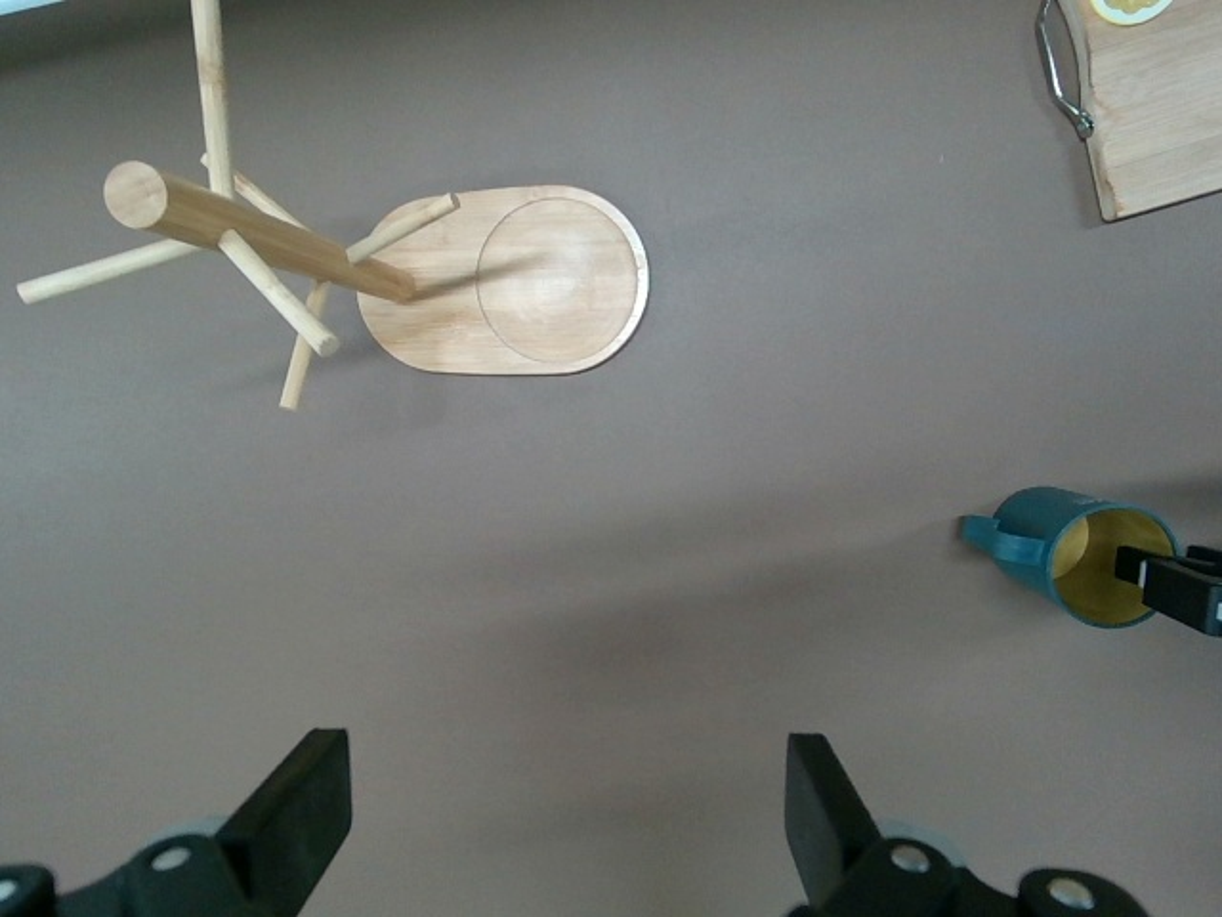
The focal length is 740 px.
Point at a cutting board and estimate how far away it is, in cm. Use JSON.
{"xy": [1152, 75], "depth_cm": 49.1}
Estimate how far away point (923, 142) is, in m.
0.519
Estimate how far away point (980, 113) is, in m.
0.515
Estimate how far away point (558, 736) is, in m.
0.589
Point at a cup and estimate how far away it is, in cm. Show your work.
Position in the image: (1054, 535)
Endpoints: (1044, 595), (1088, 498)
Span in the image = sqrt((1088 - 1044)**2 + (595 - 498)**2) = 107 px
Actual span ~ 6.8 cm
Depth = focal length * actual span / span in the image = 740 * 6.8 / 107 = 47.0 cm
